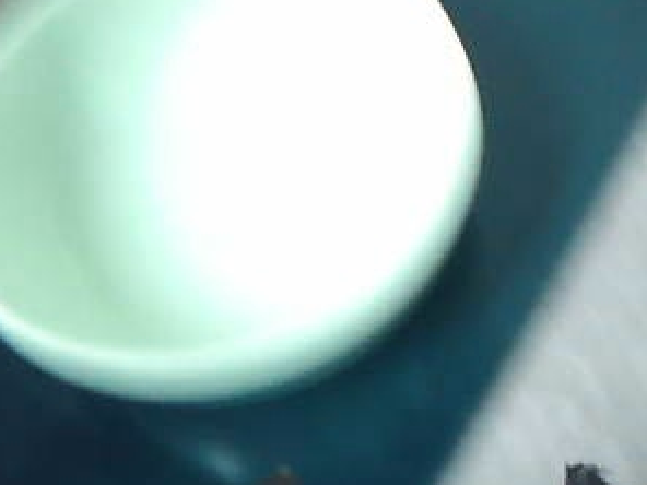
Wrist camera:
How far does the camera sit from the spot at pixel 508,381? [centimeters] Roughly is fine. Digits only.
27
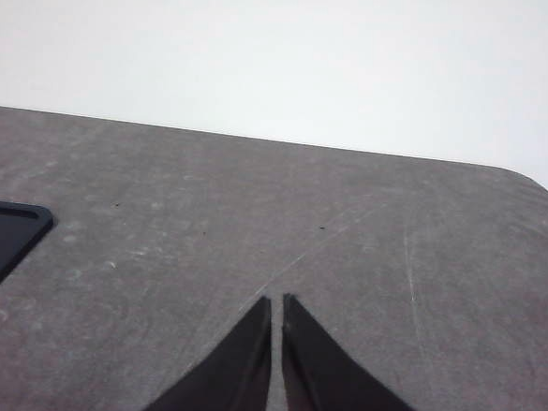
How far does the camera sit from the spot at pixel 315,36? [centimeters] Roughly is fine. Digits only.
65
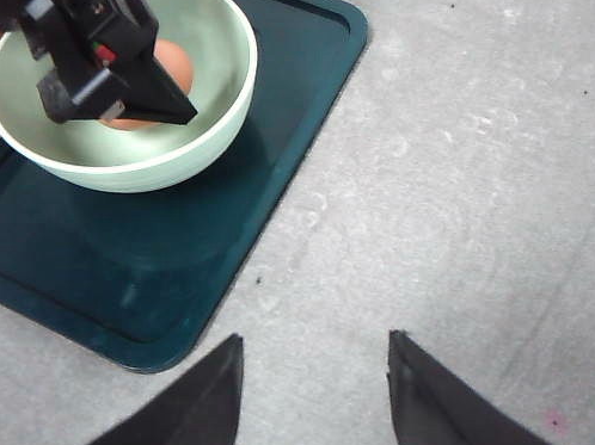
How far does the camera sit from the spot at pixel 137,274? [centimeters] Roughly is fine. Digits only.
28
